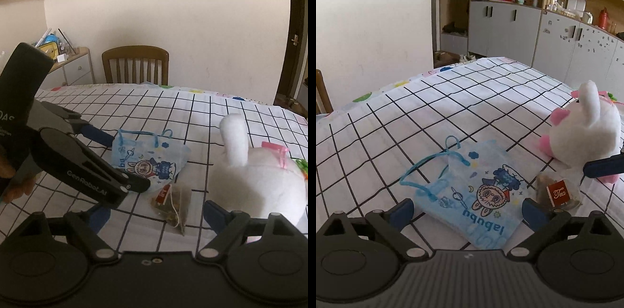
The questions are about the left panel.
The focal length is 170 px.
Query: Distance of the spot at (252, 98) from camera < 2000 mm? Write 1 for yes and 0 for no.
Result: 1
Query: Give the 3D distance separating the rabbit at (256, 180) and the pouch at (150, 161).
Result: 149 mm.
Query: How far does the camera sit from the wooden chair at (136, 64)?
Result: 984 mm.
Query: distance camera the rabbit at (256, 180)
Result: 117 mm.
Query: Which sits further from the lens, the spot at (49, 284) or the pouch at (150, 161)?
Result: The pouch at (150, 161).
Query: Depth to the spot at (281, 43), please.
Result: 698 mm.
Query: Find the depth of the spot at (66, 78).
Result: 838 mm.
Query: How much distance separates the camera from the spot at (209, 29)?
Result: 786 mm.
